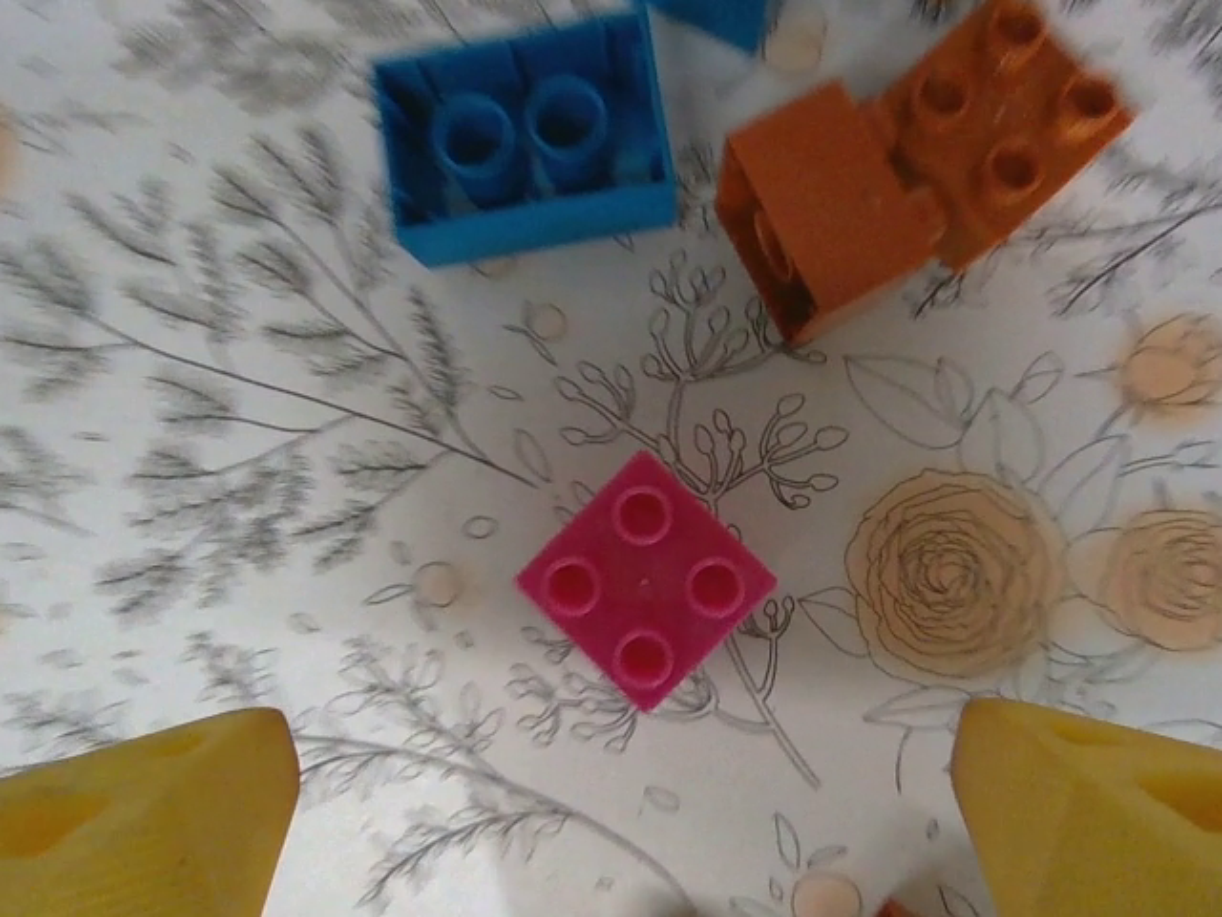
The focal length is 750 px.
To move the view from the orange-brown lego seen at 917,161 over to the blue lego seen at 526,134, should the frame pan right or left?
left
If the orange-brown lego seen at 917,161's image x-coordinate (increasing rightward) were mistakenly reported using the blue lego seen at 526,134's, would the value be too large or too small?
too small
